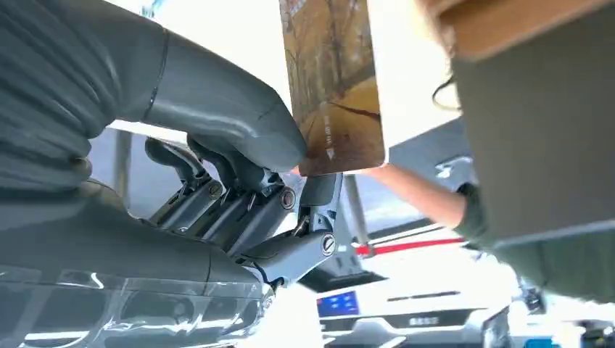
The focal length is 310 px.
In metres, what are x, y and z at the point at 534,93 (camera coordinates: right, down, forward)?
(0.171, -0.063, 0.234)

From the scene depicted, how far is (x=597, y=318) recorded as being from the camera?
57.84 inches

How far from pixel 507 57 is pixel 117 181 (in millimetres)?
1413

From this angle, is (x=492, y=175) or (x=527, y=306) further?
(x=527, y=306)

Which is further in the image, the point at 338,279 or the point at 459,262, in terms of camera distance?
the point at 459,262

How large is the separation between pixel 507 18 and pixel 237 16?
0.715 feet

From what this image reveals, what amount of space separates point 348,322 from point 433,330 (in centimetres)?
148.7

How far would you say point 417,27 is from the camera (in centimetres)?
34.1

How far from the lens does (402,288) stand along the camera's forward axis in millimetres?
5732

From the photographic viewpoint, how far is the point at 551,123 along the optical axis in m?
0.223

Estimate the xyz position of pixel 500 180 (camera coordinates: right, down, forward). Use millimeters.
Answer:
(148, 3, 240)

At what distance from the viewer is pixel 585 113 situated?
21.0 cm

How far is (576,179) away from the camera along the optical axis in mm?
207

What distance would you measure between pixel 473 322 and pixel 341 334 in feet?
7.501

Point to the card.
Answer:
[333,87]

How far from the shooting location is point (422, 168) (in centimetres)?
332.1

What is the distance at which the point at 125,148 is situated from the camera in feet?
4.364

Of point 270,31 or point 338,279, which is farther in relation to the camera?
point 338,279
